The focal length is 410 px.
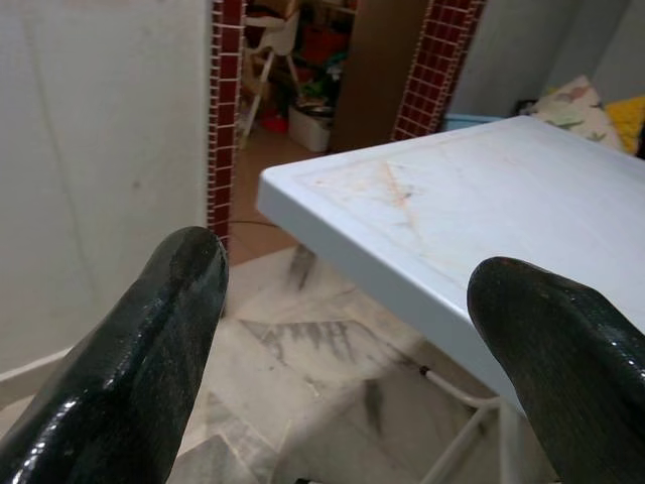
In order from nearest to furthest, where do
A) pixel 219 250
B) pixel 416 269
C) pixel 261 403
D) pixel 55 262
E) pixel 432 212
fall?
pixel 219 250
pixel 416 269
pixel 432 212
pixel 55 262
pixel 261 403

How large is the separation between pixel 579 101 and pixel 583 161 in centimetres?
66.4

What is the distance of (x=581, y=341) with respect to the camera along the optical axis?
67 mm

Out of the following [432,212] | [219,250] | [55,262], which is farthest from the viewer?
[55,262]

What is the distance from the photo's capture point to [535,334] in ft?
0.257

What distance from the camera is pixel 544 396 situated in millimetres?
76

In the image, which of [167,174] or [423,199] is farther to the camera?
[167,174]

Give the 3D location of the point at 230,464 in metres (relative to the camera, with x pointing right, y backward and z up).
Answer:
(-0.202, -0.871, -0.485)

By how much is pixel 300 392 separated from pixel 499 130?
767mm

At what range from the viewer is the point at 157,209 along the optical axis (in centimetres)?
91.2

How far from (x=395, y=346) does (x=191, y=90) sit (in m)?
0.881

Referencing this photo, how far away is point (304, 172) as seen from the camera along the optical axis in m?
0.454

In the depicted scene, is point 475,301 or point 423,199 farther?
point 423,199

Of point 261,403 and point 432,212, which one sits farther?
point 261,403

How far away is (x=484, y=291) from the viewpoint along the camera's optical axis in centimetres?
9.9

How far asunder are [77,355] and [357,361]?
3.769 ft

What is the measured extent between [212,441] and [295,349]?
329 millimetres

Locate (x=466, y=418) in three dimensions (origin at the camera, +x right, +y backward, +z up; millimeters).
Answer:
(367, -1054, -469)

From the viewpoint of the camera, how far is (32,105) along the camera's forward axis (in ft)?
2.211

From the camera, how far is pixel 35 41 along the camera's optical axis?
2.090 feet

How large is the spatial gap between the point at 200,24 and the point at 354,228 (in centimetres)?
63.7

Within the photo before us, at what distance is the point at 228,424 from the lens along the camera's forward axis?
938 millimetres

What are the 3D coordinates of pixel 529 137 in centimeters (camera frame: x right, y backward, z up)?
(42.4, -84.3, 20.8)
